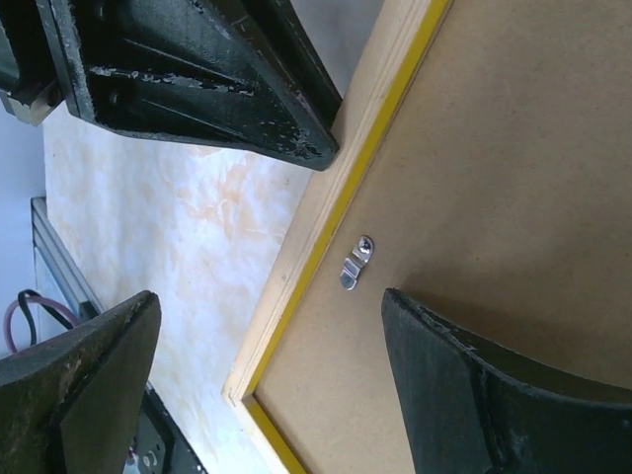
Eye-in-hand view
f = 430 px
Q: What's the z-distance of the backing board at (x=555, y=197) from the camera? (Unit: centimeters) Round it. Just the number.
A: 11
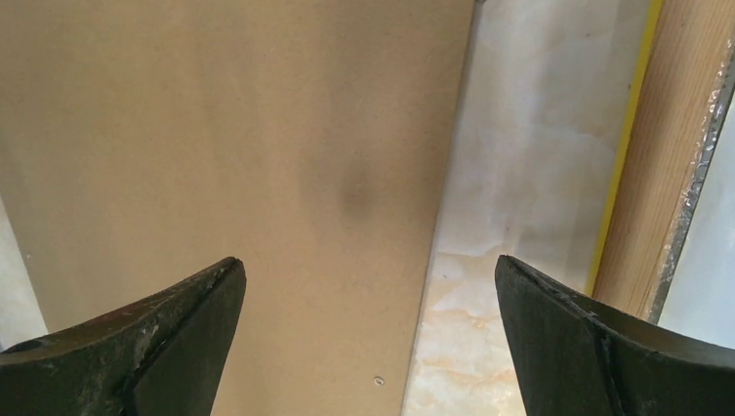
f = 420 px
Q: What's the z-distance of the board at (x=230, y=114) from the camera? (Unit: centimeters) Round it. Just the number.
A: 18
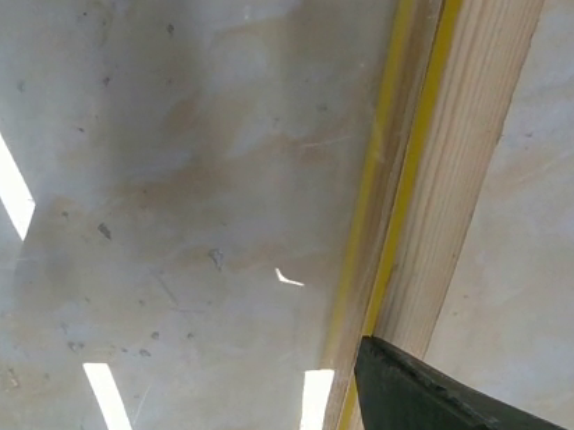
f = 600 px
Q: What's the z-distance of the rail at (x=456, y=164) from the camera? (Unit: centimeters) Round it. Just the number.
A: 14
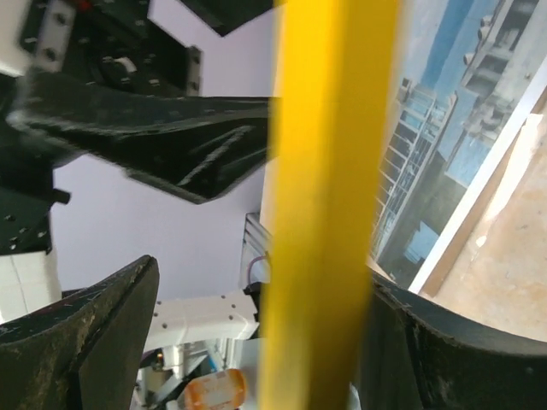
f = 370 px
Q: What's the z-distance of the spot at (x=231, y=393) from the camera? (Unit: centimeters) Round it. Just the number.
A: 87
